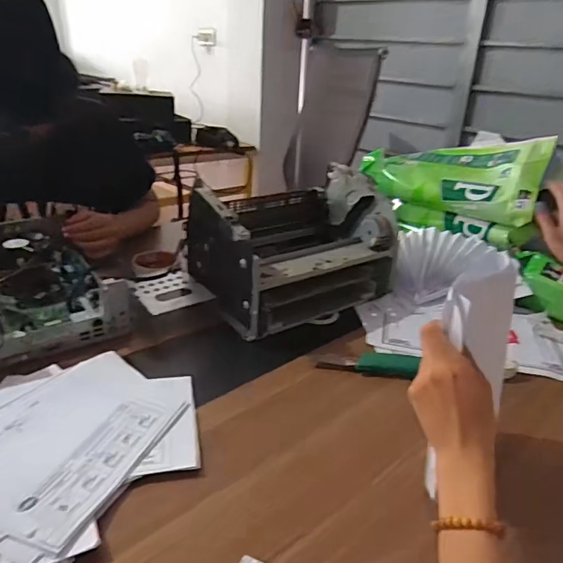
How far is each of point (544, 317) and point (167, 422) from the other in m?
0.652

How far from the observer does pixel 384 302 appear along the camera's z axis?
2.721 ft

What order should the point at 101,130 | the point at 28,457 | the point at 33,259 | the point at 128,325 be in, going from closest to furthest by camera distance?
the point at 28,457 → the point at 128,325 → the point at 33,259 → the point at 101,130

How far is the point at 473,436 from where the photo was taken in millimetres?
382

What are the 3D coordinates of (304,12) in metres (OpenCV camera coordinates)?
(0.110, -1.295, 2.292)

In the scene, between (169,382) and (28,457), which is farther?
(169,382)

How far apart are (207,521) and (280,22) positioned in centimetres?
213.0

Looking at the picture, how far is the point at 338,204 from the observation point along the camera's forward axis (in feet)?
3.002

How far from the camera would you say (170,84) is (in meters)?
2.597

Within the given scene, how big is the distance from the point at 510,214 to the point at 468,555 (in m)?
0.725

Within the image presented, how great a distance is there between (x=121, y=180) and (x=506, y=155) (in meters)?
1.418

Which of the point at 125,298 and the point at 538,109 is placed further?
the point at 538,109

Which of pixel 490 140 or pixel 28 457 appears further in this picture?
pixel 490 140

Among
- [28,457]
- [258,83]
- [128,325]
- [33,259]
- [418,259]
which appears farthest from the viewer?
[258,83]

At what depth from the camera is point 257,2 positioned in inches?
80.63

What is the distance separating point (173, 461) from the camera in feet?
1.586

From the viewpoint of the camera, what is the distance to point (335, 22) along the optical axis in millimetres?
2295

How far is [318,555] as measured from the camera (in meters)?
0.418

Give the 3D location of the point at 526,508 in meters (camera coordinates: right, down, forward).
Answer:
(0.311, 0.289, 0.606)

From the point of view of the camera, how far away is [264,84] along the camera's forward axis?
7.117 ft

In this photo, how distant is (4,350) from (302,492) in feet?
1.349

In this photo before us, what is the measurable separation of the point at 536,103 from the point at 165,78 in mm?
1836

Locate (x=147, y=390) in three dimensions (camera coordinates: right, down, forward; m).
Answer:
(-0.161, 0.131, 0.572)
